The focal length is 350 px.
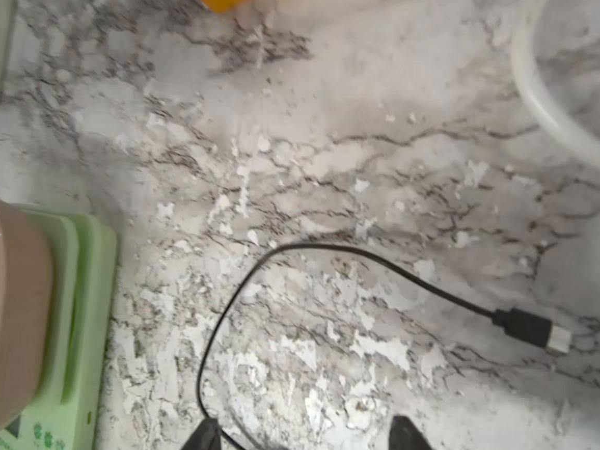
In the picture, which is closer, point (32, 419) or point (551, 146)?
point (551, 146)

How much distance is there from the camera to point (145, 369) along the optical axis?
220mm

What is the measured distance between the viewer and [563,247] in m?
0.129

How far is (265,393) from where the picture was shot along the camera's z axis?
17.9cm

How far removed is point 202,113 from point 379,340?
0.525ft

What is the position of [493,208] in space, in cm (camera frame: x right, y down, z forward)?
(7.7, -0.6, 14.1)

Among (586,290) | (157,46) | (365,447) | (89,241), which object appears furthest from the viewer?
(157,46)

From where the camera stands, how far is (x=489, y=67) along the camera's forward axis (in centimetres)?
14.7

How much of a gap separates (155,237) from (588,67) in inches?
9.06

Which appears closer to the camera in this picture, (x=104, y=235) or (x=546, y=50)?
(x=546, y=50)

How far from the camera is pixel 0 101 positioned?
345 millimetres

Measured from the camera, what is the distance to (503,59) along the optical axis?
0.145 meters

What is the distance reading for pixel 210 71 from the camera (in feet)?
0.716

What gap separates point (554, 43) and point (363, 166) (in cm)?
8.3

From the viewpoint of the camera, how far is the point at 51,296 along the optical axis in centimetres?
21.0

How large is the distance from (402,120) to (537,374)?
0.109m

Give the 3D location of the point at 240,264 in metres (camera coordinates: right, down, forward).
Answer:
(-0.033, 0.021, 0.194)

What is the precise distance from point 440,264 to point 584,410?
0.066 meters

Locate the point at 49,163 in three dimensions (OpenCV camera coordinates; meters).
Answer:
(-0.212, -0.048, 0.294)

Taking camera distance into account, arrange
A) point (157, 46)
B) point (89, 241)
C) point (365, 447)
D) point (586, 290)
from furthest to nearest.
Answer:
point (157, 46)
point (89, 241)
point (365, 447)
point (586, 290)

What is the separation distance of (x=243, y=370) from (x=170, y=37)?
0.205 metres

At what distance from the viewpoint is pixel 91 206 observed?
10.32 inches

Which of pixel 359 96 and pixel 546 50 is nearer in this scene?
pixel 546 50
